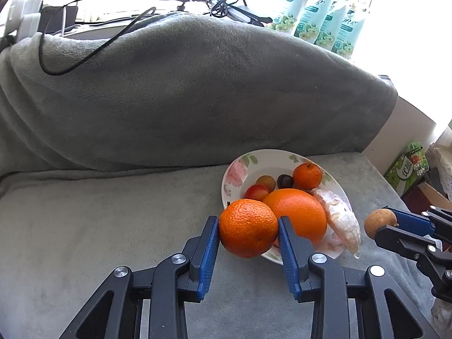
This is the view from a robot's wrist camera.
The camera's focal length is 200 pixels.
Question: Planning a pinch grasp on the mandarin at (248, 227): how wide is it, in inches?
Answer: 1.3 in wide.

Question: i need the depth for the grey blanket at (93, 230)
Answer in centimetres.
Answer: It's about 16.0 cm away.

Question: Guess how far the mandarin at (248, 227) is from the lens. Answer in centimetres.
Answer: It's 10.2 cm away.

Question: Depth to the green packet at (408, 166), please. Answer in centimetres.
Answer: It's roughly 57.6 cm from the lens.

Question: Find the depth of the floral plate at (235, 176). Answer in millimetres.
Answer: Close to 244 mm.

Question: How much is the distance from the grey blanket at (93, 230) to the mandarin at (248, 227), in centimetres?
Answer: Roughly 18.5 cm in a straight line.

